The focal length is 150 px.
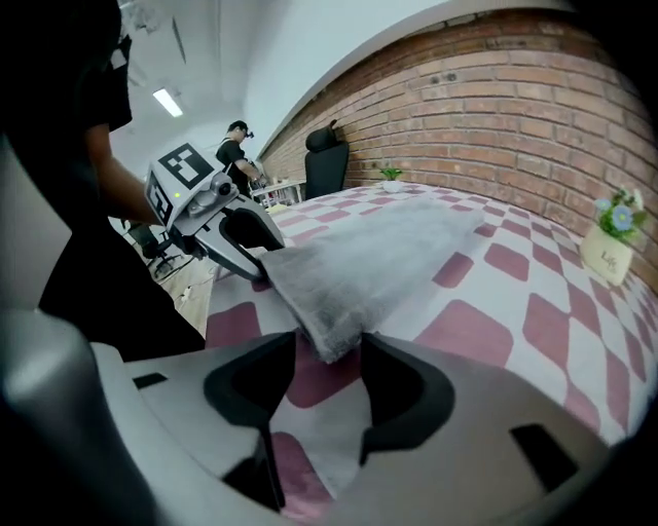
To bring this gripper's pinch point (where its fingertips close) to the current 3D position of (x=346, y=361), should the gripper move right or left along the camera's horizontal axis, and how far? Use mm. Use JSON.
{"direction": "right", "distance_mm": 20}

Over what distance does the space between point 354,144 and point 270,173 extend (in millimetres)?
2785

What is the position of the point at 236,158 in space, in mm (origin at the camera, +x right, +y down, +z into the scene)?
(-764, -837, 1030)

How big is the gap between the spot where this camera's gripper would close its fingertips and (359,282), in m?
0.061

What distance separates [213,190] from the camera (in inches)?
6.15

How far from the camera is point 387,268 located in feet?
0.505

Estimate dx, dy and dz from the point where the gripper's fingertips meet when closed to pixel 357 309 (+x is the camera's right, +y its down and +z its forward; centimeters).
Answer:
(3.3, -0.6, 3.4)

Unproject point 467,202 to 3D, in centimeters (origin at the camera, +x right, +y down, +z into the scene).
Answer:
(40.9, -17.1, 35.7)

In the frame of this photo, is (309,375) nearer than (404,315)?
Yes

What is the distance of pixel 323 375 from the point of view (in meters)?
0.097

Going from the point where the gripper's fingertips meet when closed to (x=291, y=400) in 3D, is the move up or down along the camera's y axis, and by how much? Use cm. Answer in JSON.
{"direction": "down", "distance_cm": 4.3}

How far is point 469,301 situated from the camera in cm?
12.1

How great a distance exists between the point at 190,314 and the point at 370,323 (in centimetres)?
175.8

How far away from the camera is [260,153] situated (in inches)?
108.85

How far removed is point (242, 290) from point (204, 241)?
0.257 ft

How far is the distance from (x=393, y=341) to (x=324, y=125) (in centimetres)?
141.7

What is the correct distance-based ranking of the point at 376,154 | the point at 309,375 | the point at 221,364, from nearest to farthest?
1. the point at 221,364
2. the point at 309,375
3. the point at 376,154

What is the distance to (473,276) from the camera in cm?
14.4

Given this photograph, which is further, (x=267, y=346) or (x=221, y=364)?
(x=267, y=346)

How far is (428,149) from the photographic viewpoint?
1.667 feet

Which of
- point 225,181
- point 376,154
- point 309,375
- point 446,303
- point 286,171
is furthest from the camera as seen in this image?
point 286,171

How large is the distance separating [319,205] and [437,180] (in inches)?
20.53

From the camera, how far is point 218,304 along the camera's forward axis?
0.171 m

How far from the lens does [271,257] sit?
7.72 inches

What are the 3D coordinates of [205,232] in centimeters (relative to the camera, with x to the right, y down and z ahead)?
(-14.5, -3.2, 15.1)

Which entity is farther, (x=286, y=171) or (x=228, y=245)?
(x=286, y=171)

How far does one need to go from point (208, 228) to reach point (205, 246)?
23 millimetres
